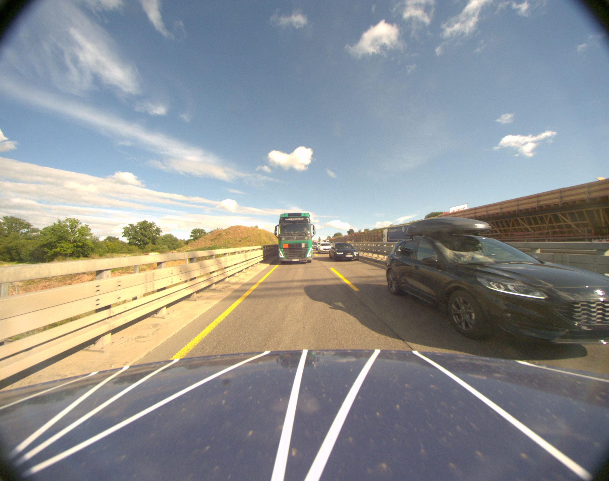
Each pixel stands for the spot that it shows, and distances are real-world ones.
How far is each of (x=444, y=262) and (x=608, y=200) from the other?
22.2 m

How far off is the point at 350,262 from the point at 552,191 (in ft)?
65.4

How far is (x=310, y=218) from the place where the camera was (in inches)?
718

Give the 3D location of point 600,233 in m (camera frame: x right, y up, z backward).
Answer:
(23.88, 0.78, -17.32)

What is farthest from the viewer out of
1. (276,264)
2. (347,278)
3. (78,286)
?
(276,264)

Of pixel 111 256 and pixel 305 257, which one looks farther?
pixel 111 256

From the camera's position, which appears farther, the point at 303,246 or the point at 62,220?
the point at 62,220

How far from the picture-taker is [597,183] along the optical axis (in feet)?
53.0

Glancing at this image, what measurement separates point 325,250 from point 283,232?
12439 millimetres

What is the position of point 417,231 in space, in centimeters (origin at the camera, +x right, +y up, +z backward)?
(290, 29, -554)

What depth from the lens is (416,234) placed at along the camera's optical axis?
549cm

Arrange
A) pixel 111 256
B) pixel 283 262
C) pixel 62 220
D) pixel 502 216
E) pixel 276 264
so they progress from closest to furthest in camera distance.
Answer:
1. pixel 283 262
2. pixel 276 264
3. pixel 502 216
4. pixel 111 256
5. pixel 62 220

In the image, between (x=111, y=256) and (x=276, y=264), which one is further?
(x=111, y=256)

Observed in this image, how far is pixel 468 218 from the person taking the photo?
2857 cm

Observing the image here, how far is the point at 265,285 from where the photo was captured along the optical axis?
8.71 m

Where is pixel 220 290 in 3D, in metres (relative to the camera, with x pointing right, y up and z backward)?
(-3.01, -1.69, -7.53)

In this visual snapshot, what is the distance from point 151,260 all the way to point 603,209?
71577 mm

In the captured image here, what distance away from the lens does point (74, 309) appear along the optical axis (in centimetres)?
260

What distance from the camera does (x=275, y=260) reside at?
19283 mm

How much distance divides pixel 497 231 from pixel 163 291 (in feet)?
128

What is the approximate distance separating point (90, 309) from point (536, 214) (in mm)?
32615

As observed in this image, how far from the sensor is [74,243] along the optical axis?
250ft

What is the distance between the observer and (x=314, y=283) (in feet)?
28.5
